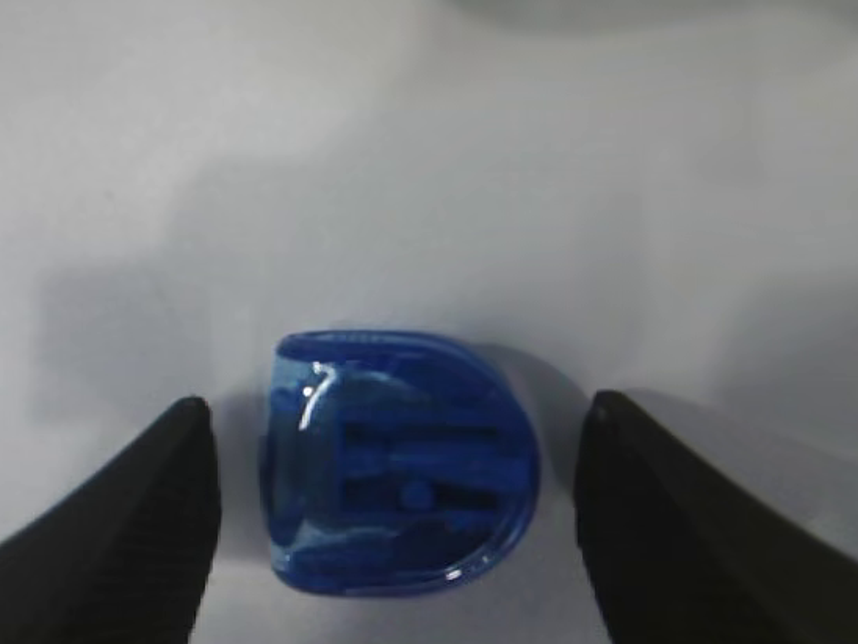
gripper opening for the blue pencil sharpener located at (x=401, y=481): 0.04 metres
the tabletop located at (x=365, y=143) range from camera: 0.13 metres
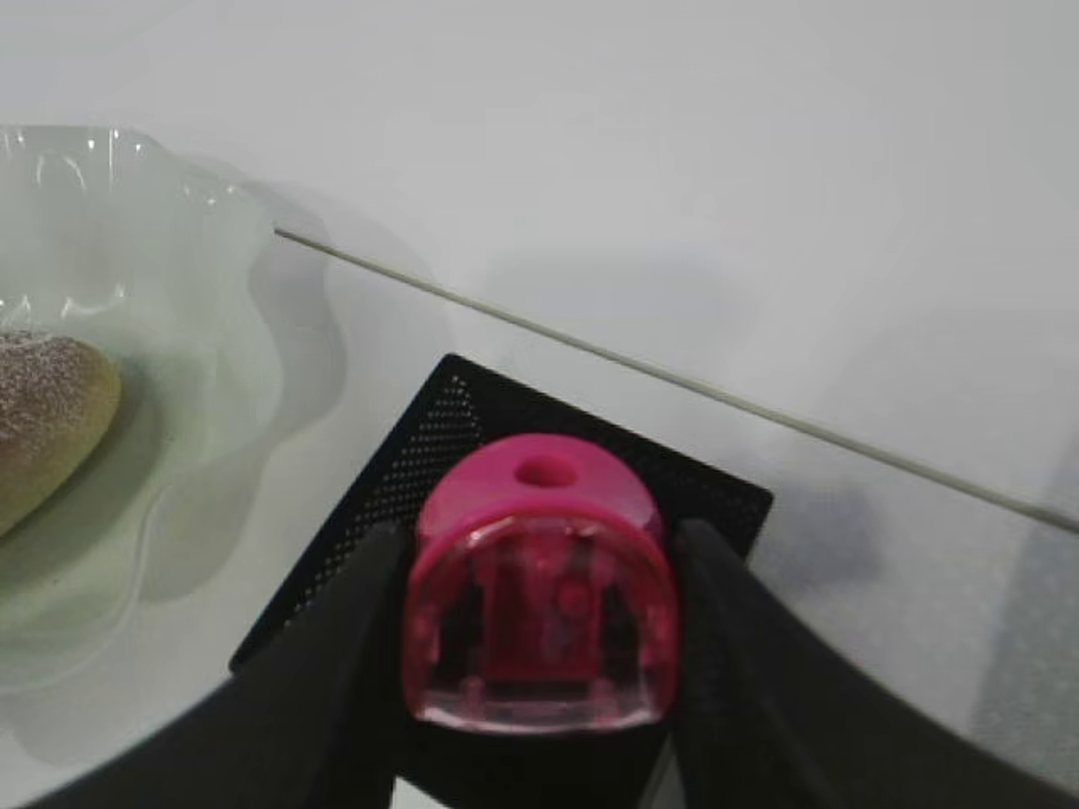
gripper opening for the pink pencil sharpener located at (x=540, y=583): 0.03 metres
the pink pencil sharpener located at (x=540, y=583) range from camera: 0.10 metres
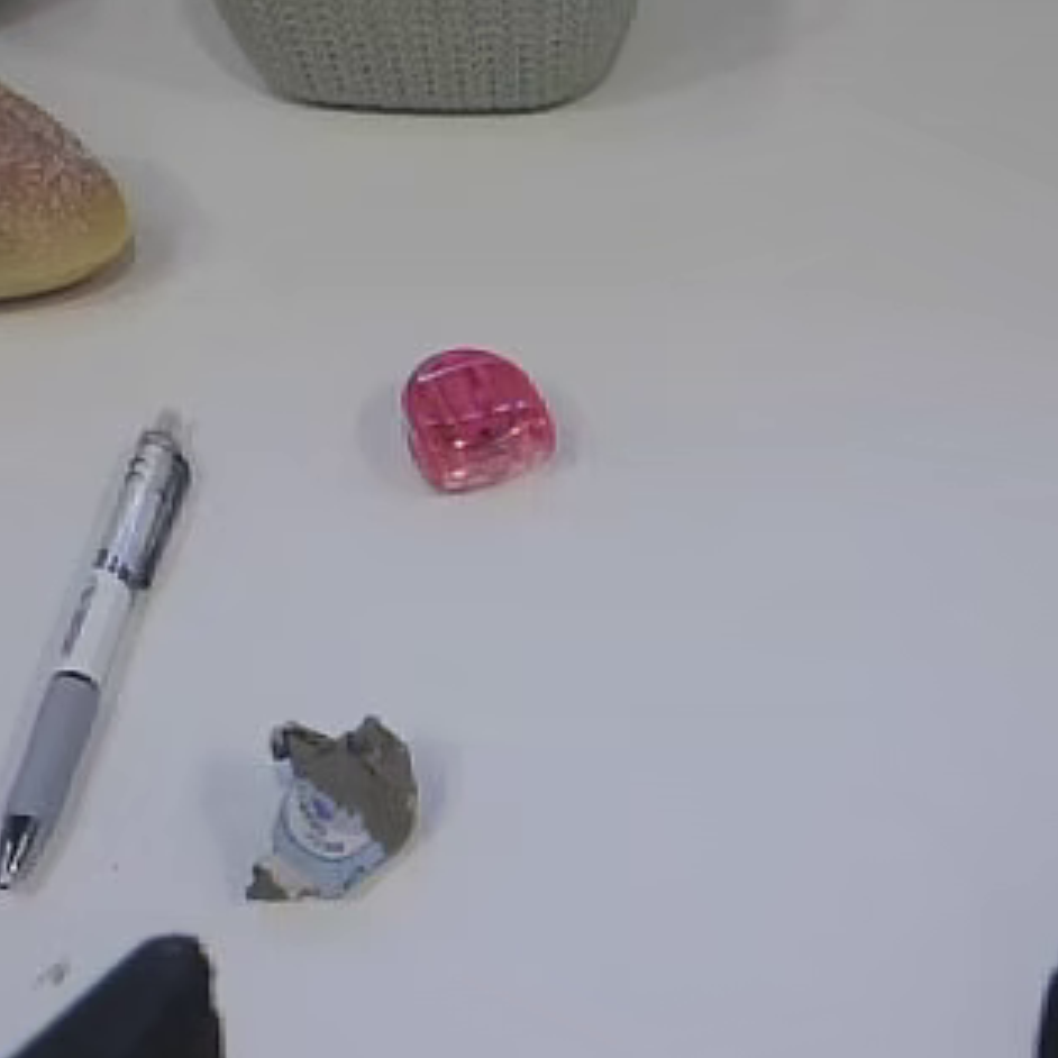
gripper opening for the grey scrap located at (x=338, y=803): 0.03 metres
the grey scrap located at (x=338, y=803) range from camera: 0.36 metres
